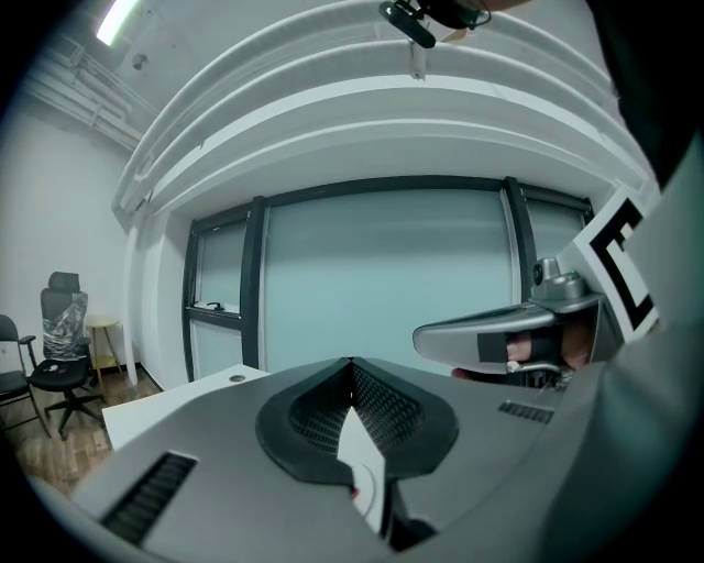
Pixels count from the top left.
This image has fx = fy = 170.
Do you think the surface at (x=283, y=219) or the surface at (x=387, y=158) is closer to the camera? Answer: The surface at (x=387, y=158).
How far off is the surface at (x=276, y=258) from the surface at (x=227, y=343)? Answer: 33.3 inches.
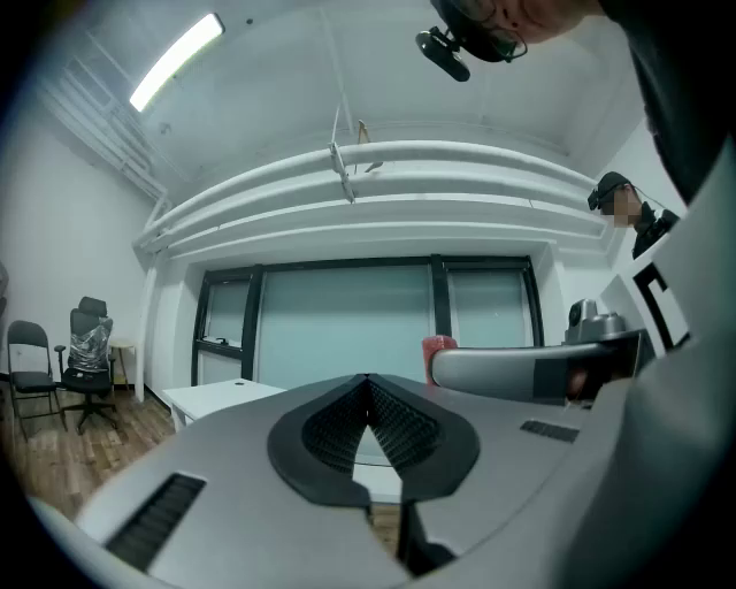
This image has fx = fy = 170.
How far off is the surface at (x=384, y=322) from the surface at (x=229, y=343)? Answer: 67.0 inches.
